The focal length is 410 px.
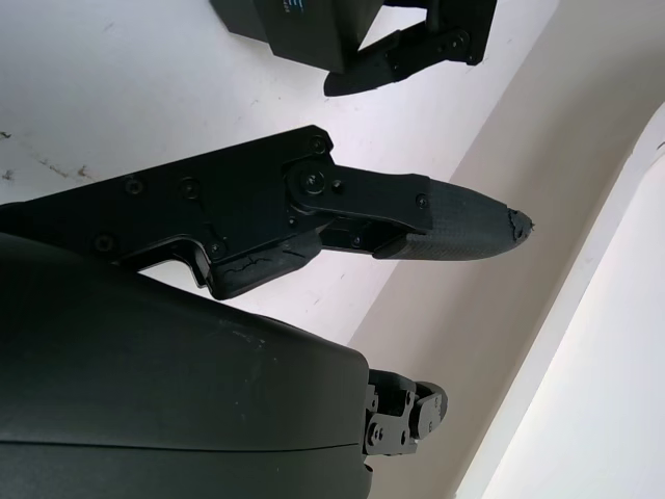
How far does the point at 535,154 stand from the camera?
3.351 ft

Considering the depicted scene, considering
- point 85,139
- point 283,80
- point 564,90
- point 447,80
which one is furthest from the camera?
point 564,90

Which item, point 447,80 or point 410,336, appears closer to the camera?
point 447,80

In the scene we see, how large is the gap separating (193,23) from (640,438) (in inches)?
37.33

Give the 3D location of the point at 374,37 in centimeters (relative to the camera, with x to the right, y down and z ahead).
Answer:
(2.8, -17.7, 33.9)

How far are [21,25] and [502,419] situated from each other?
77.1 centimetres

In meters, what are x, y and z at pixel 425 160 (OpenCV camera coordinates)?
(0.125, -0.133, 0.603)

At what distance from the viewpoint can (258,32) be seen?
19.4cm

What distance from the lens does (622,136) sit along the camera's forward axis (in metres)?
0.978

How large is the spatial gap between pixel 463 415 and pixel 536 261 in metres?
0.389

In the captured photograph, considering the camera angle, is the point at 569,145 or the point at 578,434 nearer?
the point at 578,434

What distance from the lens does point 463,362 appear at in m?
0.818

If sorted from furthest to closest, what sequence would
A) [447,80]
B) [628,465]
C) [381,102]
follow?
[628,465]
[447,80]
[381,102]

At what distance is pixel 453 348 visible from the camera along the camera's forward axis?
818mm

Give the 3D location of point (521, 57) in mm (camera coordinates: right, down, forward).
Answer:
(354, -378, 794)

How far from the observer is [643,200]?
2.772 feet

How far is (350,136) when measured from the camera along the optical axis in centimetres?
38.4

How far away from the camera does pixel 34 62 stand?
15.5 cm

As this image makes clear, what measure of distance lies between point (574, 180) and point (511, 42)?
456 millimetres

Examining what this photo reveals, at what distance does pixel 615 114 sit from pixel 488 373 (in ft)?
2.342

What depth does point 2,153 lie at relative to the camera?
16.0 cm

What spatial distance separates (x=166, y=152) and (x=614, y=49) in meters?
1.161

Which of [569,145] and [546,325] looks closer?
[546,325]
